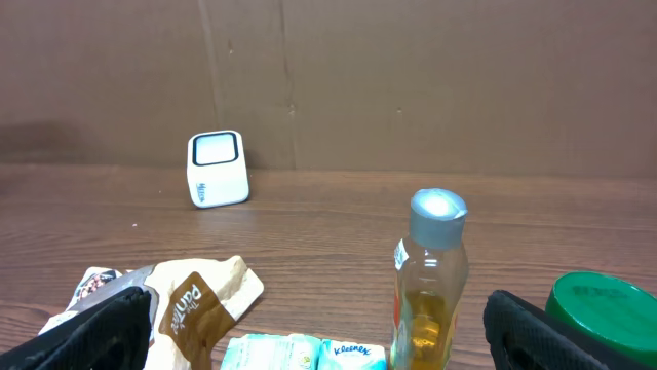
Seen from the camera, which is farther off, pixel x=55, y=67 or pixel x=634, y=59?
Pixel x=55, y=67
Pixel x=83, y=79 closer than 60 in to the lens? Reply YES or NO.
YES
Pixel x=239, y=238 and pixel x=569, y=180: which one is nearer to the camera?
Pixel x=239, y=238
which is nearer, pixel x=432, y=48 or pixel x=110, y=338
Pixel x=110, y=338
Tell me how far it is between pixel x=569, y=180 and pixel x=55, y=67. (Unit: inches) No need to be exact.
Approximately 39 in
